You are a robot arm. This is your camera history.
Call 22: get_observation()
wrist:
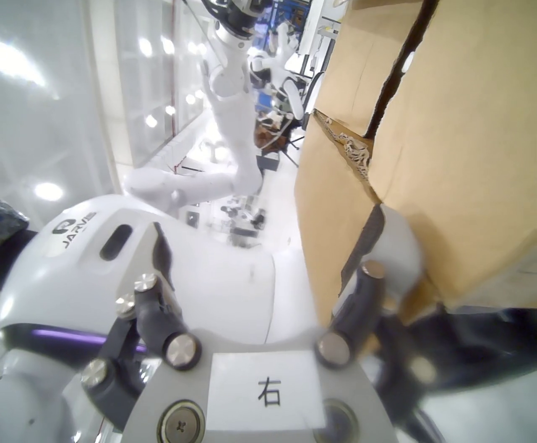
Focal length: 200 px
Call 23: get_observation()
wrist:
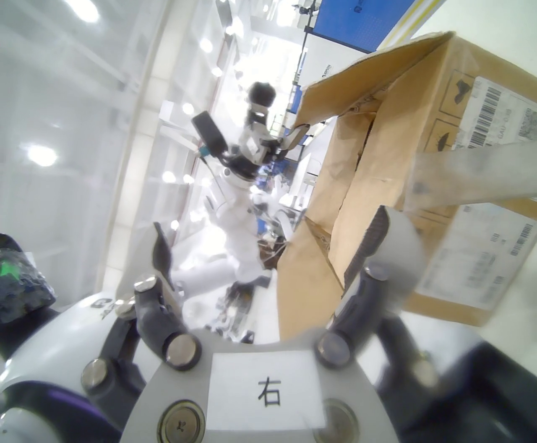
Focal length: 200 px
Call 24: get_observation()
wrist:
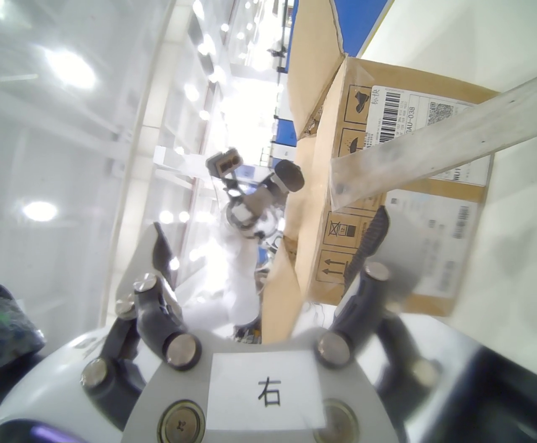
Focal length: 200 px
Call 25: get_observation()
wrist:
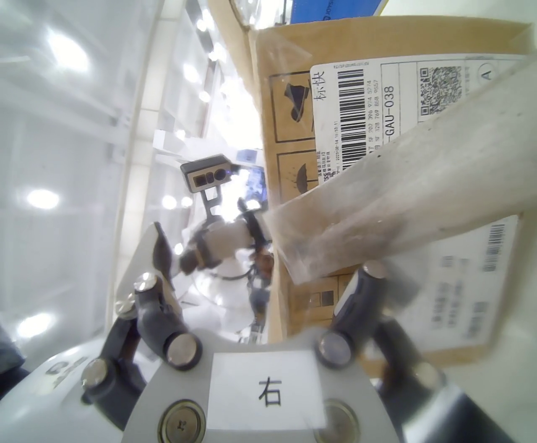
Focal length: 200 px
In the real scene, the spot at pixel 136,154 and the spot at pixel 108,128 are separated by 2.6 ft, point to point.
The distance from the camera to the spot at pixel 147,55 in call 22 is 15.6 ft.
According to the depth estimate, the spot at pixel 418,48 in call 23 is 0.5 ft from the camera.
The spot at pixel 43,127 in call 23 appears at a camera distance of 9.7 ft.
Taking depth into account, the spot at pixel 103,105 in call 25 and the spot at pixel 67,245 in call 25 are 9.6 ft apart.
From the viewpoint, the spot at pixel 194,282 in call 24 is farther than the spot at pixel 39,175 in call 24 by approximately 12.7 ft.
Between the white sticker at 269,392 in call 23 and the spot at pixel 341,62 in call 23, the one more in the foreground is the white sticker at 269,392 in call 23.
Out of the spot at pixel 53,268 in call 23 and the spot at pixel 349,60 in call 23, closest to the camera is the spot at pixel 349,60 in call 23.
